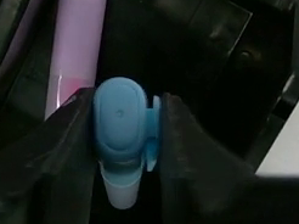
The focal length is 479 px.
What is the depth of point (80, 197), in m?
0.117
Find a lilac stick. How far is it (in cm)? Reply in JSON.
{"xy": [77, 46], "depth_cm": 23.8}
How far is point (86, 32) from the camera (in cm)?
23.7
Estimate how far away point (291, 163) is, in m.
0.276
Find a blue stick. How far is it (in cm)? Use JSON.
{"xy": [124, 148], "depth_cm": 12.8}
